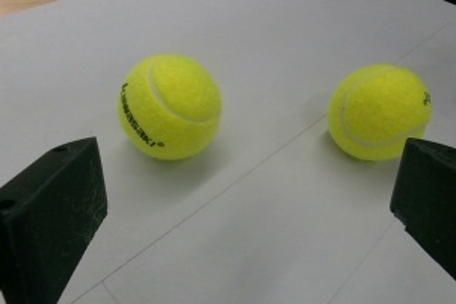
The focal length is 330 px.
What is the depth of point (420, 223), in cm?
8.5
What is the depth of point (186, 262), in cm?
17.9
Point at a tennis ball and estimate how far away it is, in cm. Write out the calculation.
Location: (168, 109)
Opposite edges: (169, 55), (169, 159)
Apparent size = 159 - 55 = 104 px
Actual size ≈ 6.2 cm
Depth = focal length * actual size / apparent size = 330 * 6.2 / 104 = 19.7 cm
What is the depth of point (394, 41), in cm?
36.7
